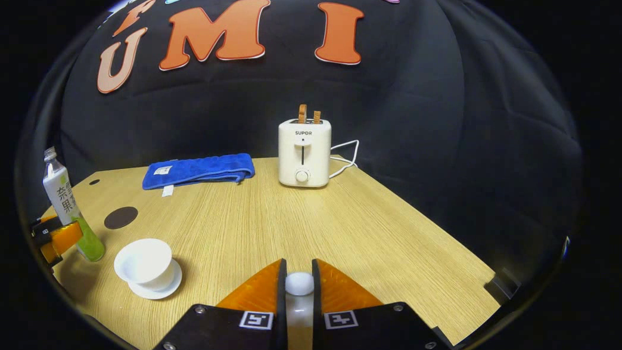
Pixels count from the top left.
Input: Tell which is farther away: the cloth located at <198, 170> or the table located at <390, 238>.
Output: The cloth.
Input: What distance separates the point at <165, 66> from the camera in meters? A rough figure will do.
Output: 0.40m.
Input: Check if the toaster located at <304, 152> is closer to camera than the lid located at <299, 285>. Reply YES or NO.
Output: NO.
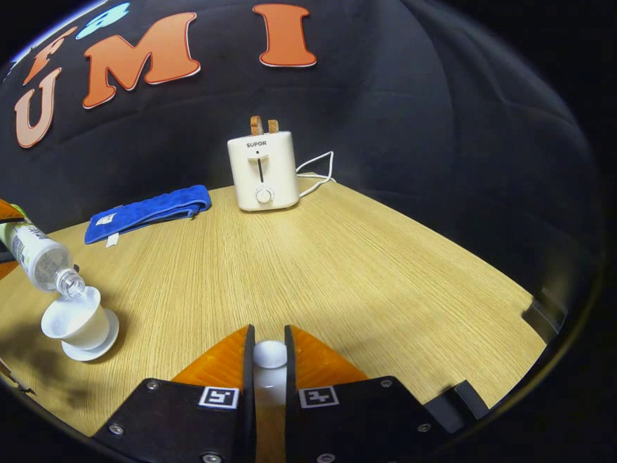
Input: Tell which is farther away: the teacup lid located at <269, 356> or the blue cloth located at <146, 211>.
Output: The blue cloth.
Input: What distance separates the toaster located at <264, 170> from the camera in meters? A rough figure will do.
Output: 0.40m.
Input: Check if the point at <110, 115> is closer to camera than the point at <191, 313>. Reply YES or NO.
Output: NO.
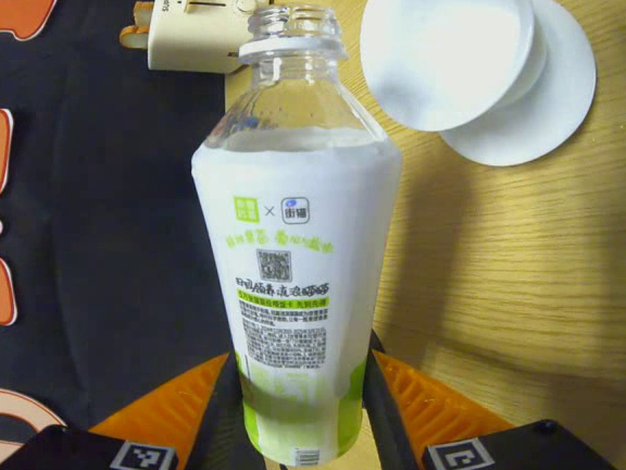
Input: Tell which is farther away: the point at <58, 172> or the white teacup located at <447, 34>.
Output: The point at <58, 172>.
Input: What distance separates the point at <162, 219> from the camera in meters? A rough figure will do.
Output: 0.57m.
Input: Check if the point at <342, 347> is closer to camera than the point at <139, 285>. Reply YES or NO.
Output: YES.
